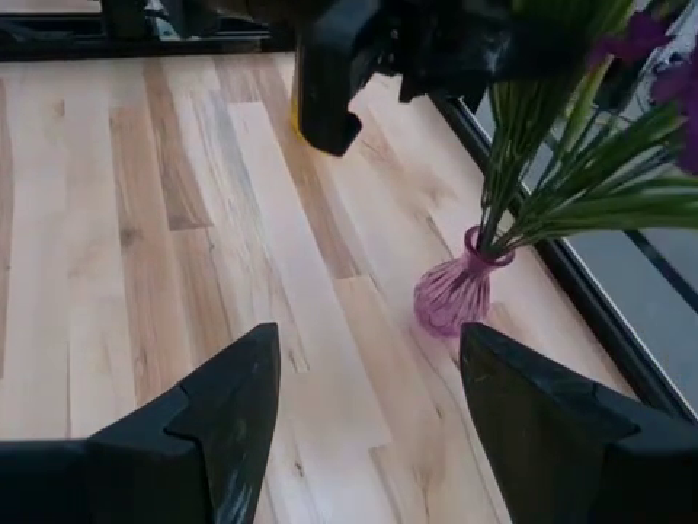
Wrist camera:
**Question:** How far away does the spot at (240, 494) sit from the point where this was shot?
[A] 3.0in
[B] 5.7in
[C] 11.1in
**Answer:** A

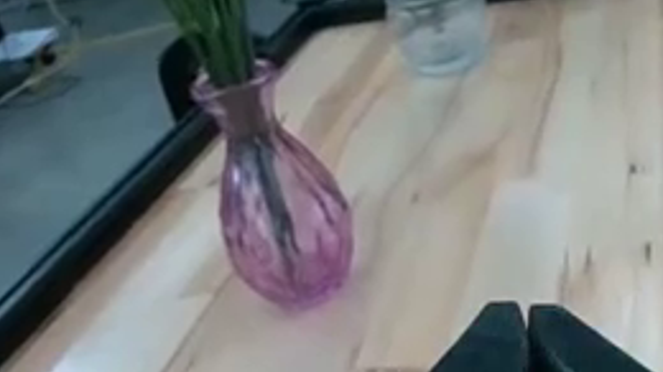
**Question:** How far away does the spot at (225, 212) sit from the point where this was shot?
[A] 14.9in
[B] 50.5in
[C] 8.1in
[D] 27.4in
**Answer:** A

